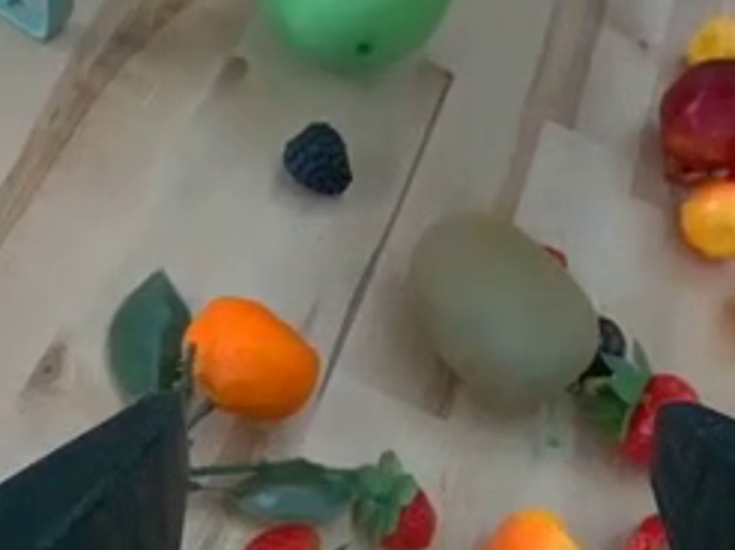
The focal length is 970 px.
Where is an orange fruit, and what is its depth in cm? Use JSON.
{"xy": [258, 363], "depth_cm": 28.7}
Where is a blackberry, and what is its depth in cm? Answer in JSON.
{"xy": [312, 153], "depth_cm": 35.7}
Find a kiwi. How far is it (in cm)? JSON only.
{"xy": [512, 321], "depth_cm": 31.7}
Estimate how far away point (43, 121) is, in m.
0.35
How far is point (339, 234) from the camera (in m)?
0.36
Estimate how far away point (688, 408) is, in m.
0.10
